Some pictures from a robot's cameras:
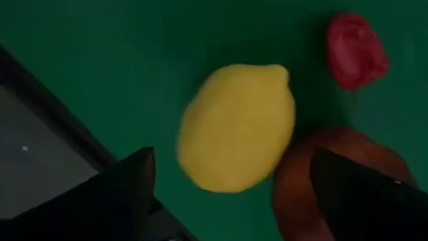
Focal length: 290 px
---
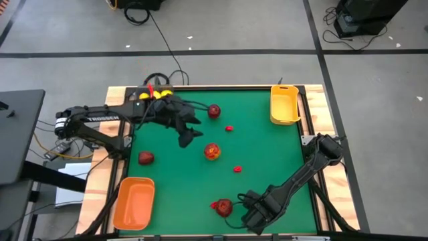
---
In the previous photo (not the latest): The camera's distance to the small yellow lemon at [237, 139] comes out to 12.7 cm.
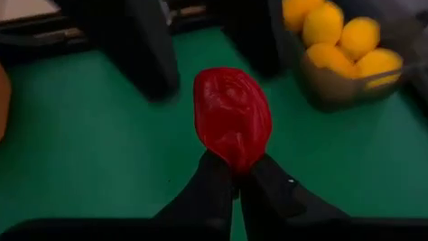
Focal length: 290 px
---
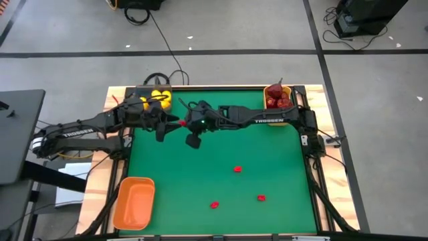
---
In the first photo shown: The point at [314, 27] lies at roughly 14.6 cm from the camera.
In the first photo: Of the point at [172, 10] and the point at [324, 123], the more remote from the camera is the point at [324, 123].
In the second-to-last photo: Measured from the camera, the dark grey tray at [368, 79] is 32.0 cm away.
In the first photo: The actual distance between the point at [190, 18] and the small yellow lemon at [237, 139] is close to 6.6 cm.
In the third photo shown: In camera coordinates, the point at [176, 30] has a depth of 42.0 cm.
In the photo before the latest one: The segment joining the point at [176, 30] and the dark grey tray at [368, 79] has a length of 26.0 cm.
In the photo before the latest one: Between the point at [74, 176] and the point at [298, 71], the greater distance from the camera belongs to the point at [298, 71].
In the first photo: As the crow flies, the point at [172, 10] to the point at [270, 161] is 8.7 cm.
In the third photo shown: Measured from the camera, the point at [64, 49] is 39.3 cm away.
